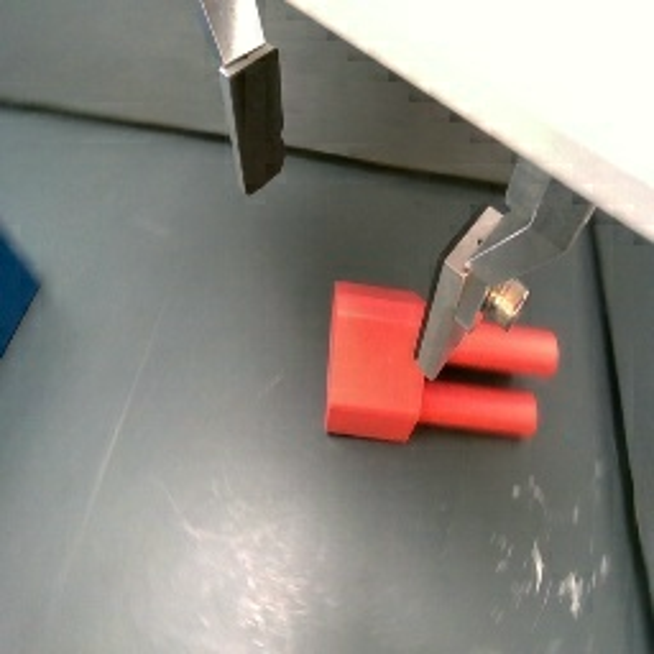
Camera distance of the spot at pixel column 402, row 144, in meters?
0.27 meters.

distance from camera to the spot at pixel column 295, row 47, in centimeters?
27 centimeters.

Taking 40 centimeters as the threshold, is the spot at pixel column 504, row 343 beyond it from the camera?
No.

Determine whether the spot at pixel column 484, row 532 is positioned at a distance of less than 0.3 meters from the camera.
Yes.

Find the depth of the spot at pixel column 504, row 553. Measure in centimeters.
18 centimeters.

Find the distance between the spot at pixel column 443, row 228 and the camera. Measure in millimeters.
257 millimeters.

